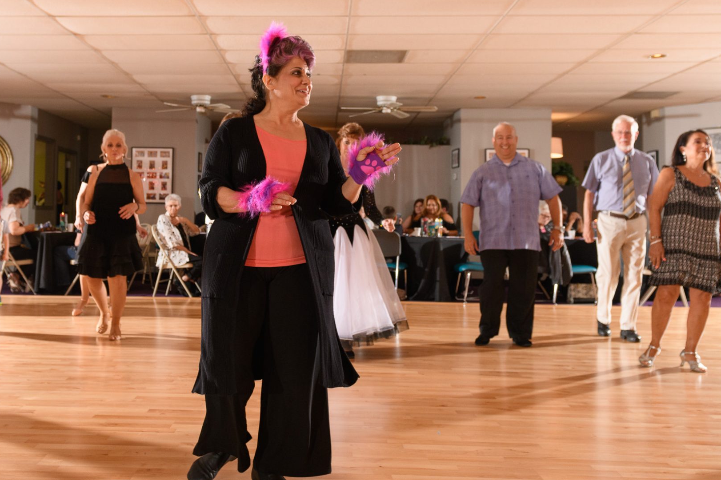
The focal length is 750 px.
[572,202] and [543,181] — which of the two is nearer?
[543,181]

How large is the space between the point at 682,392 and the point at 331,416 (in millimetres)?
1998

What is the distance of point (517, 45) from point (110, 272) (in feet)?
16.0

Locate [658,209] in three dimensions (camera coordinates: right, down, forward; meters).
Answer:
(1.83, -0.20, 4.82)

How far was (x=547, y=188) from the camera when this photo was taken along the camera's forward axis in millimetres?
5690

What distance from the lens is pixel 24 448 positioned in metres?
2.75

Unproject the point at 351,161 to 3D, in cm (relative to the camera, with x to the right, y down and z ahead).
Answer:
(-3, -25, 234)

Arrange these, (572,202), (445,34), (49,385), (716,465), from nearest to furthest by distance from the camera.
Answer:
(716,465) < (49,385) < (445,34) < (572,202)

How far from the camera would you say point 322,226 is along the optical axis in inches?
94.2

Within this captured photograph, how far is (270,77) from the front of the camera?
2.32m

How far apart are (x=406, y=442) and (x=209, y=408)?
0.95m

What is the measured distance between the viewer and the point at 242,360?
2.32 meters

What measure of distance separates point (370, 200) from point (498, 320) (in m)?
1.90

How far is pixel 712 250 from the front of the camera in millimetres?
4690

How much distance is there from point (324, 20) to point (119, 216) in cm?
272

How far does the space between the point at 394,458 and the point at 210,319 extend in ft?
3.16

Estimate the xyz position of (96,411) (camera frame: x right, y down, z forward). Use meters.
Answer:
(-1.20, 0.78, 3.34)

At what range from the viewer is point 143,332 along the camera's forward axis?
19.1ft

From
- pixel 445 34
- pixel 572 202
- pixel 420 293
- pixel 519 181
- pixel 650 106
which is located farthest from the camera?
pixel 572 202

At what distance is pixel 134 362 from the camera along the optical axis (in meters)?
4.53

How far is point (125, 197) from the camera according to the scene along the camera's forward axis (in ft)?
17.6

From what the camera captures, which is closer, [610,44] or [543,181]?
[543,181]

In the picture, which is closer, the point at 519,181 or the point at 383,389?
the point at 383,389
